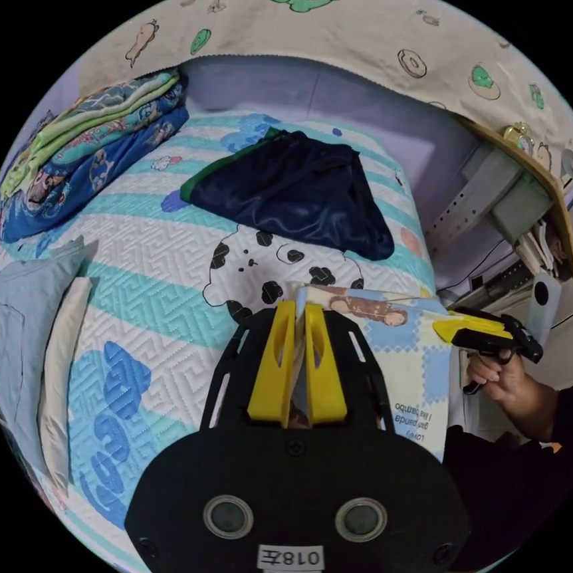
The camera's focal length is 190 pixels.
camera distance point x=413, y=227 minus point x=274, y=254 - 0.106 meters.
camera range to point x=215, y=333 - 0.248 meters.
point x=399, y=226 distance from viewpoint - 0.413 meters.
larger camera distance point x=213, y=358 or point x=348, y=254 - Point x=348, y=254.
point x=181, y=345 observed depth - 0.231 meters.
